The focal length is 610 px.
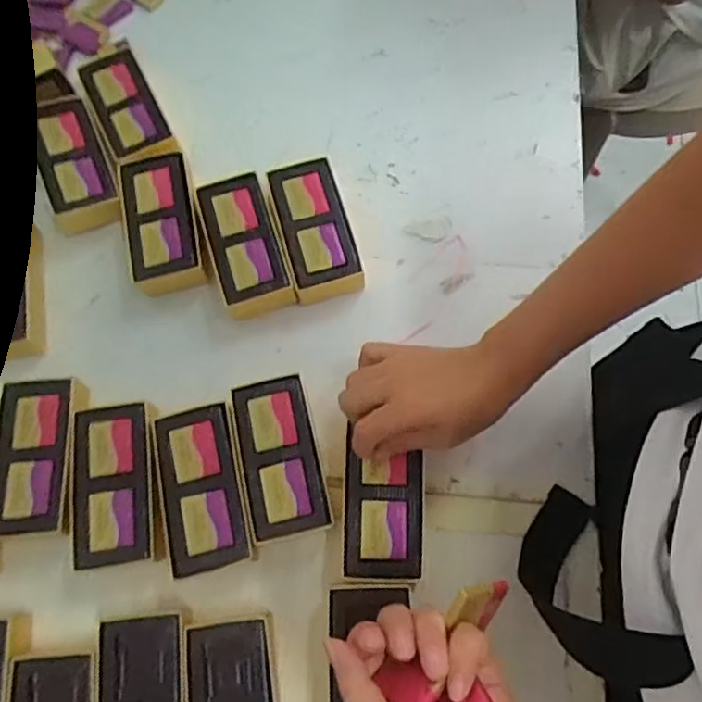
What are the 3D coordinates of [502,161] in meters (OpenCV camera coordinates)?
(0.134, -0.168, 0.541)

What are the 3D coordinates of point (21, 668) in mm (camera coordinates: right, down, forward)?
(-214, 206, 397)

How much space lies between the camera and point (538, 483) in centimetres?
45.3

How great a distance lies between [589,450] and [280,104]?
15.92 inches

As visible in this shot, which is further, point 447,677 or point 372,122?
point 372,122

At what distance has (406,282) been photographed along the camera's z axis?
50.8 cm

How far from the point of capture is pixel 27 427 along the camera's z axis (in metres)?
0.450

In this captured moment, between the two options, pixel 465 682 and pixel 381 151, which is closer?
pixel 465 682

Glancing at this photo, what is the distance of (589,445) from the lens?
45.8 centimetres

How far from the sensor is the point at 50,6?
60.4 cm

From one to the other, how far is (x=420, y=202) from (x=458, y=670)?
1.219 ft

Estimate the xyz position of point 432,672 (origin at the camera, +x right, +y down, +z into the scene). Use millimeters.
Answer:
(38, 149, 284)

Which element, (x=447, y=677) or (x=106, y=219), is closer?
(x=447, y=677)

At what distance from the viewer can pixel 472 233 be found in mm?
518

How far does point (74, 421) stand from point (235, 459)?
0.405ft

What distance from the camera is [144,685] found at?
0.393 meters

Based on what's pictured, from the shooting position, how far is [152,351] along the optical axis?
0.493 metres

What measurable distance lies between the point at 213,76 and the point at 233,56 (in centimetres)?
2.8

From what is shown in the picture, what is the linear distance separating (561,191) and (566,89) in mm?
105

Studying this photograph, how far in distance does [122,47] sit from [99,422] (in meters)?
0.379

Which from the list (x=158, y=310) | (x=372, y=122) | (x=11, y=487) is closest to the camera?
(x=11, y=487)

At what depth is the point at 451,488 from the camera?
45.5cm

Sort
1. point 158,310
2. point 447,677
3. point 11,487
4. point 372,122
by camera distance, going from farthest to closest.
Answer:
1. point 372,122
2. point 158,310
3. point 11,487
4. point 447,677
